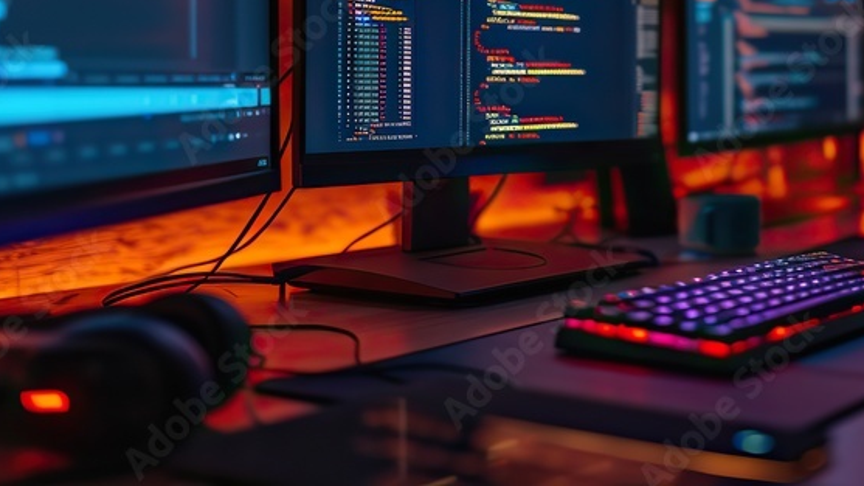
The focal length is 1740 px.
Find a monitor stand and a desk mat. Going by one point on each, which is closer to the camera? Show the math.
Monitor stand: pixel (453, 256), depth ≈ 156.1 cm
Desk mat: pixel (773, 384), depth ≈ 113.1 cm
Comparison: 113.1 < 156.1
Answer: desk mat
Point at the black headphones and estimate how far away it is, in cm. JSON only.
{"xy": [82, 374], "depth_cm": 100.1}
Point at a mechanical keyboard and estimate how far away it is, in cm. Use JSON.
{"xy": [748, 311], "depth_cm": 122.0}
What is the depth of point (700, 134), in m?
1.892
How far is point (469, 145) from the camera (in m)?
1.543
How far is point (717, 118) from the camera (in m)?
1.922
